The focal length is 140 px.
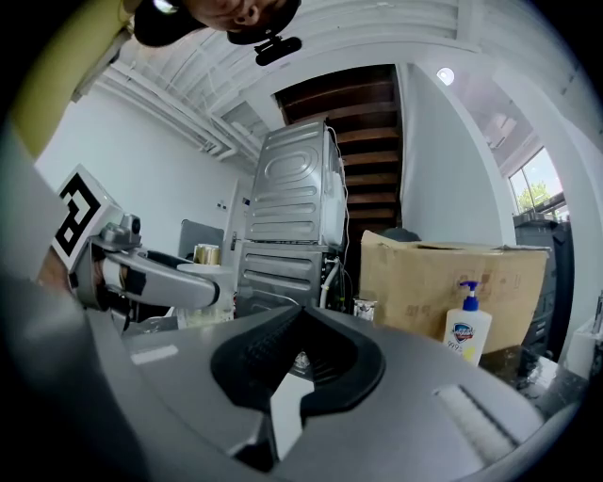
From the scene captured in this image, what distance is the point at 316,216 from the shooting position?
25.92 inches

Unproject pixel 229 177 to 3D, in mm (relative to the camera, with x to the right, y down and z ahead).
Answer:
(-1309, -1068, 2233)

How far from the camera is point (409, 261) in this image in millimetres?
255

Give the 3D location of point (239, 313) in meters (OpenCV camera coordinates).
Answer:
(-0.377, 0.446, 0.740)

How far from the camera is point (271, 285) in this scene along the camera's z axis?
684mm

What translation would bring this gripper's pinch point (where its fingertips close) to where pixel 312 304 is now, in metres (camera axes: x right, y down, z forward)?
(0.043, 0.237, 0.483)

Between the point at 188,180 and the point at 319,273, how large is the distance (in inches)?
86.87

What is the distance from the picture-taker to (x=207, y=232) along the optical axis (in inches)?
68.71

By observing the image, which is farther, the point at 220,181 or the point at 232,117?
the point at 220,181

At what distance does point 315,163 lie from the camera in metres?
0.709

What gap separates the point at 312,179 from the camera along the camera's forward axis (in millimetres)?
699

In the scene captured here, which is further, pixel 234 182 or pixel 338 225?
pixel 234 182

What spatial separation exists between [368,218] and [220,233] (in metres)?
2.227

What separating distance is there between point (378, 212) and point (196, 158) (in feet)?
9.214

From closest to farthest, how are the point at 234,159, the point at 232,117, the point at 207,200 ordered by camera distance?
the point at 232,117
the point at 207,200
the point at 234,159

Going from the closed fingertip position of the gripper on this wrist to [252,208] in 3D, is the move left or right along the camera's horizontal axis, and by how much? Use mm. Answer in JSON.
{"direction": "left", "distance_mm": 299}

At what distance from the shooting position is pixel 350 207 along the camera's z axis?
81.79 inches

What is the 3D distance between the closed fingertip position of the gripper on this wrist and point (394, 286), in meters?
0.262

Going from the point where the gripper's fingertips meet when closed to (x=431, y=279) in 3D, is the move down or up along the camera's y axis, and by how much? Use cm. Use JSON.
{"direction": "down", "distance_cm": 3.1}

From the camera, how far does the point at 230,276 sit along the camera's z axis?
14.0cm

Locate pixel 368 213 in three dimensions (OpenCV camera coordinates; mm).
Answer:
(951, -367, 1976)

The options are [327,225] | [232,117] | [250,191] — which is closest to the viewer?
[327,225]

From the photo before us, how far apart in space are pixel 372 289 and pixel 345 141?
159.7cm

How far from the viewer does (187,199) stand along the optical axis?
1628 millimetres

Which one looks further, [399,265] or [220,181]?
[220,181]

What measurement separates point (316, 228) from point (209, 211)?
2040 millimetres

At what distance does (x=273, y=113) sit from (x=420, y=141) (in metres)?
1.546
